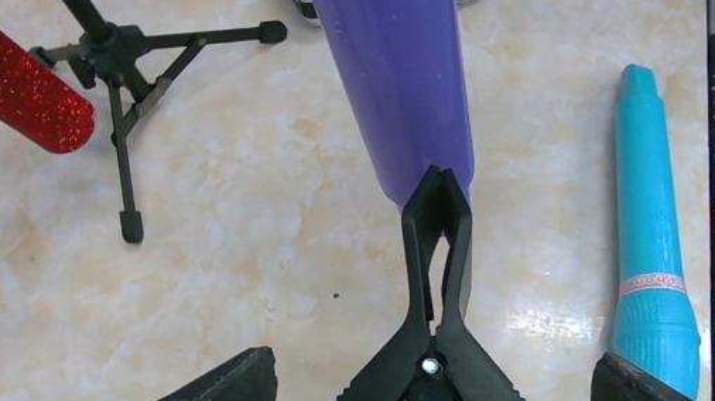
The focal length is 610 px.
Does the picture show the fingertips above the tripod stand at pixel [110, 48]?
No.
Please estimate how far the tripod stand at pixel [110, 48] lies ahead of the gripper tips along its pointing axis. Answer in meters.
Around 0.282m forward.
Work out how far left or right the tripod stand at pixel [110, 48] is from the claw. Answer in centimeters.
For the tripod stand at pixel [110, 48]: 20.1cm left.
